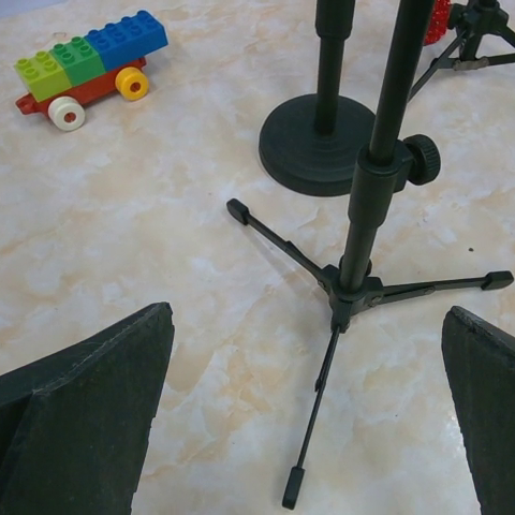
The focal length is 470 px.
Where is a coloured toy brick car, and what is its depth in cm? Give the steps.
Location: (88, 69)
Endpoints: (18, 107), (166, 44)
Size in the image = √((166 - 18)² + (107 - 44)²) = 161 px
Real size ≈ 14.2 cm
Depth = focal length · real size / size in the image = 470 · 14.2 / 161 = 41.5 cm
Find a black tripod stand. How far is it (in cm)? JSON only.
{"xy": [397, 161], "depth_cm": 18.9}
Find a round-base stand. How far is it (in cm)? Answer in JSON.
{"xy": [306, 158], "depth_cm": 37.7}
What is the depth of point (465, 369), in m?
0.13
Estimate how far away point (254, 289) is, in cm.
33.3
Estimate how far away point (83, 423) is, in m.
0.09
